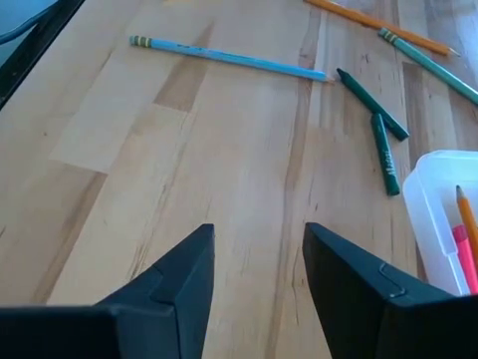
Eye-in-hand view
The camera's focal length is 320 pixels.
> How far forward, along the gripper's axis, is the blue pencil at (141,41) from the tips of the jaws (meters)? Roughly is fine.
In the pointing direction, the distance still to close between the jaws and the blue pencil at (141,41) is 0.21 m.
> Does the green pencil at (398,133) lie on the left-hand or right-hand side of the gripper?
In the photo, the green pencil at (398,133) is found to the right of the gripper.
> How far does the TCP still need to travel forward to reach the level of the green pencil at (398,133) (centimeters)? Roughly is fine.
Measured along the approach axis, the fingertips are short of the green pencil at (398,133) by 17 cm.
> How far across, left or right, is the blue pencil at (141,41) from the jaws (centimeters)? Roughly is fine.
The left/right displacement of the blue pencil at (141,41) relative to the tool tip is 9 cm to the left.
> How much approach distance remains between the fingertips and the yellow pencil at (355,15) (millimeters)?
Depth-wise, along the approach, the yellow pencil at (355,15) lies in front of the fingers by 288 mm.
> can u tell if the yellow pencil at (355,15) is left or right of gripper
With the gripper as reference, the yellow pencil at (355,15) sits to the right.
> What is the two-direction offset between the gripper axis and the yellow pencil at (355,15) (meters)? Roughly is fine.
To center the yellow pencil at (355,15) on the tool axis, the gripper moves 0.12 m to the right and 0.10 m up.
